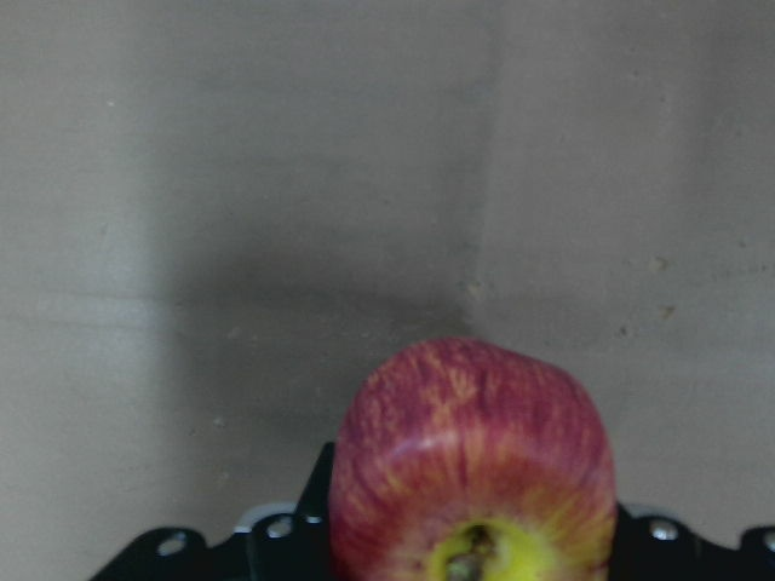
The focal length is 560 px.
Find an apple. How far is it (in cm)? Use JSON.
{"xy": [472, 475], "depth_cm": 10.4}
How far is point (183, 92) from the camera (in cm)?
15.5
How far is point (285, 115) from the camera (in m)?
0.15
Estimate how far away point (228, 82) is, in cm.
15.3
